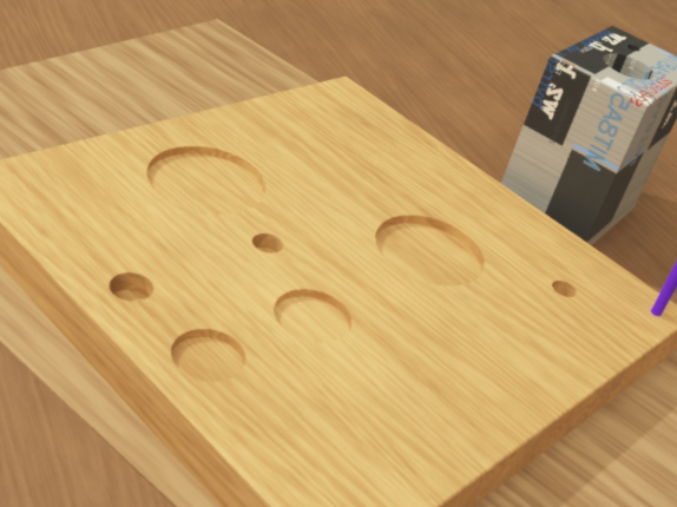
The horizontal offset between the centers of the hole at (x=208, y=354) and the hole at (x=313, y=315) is 0.041 m.
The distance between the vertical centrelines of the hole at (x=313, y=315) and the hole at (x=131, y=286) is 0.059 m.
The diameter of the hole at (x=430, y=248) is 0.043 m.
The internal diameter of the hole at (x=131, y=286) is 0.014 m.
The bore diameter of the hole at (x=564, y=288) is 0.010 m.
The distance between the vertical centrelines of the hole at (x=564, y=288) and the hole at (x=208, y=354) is 0.144 m.
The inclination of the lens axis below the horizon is 36°.
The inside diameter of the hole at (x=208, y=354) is 0.023 m.
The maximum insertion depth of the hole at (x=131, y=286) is 0.007 m.
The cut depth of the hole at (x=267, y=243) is 0.006 m.
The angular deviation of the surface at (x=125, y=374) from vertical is 0°.
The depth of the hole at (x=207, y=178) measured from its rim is 0.004 m.
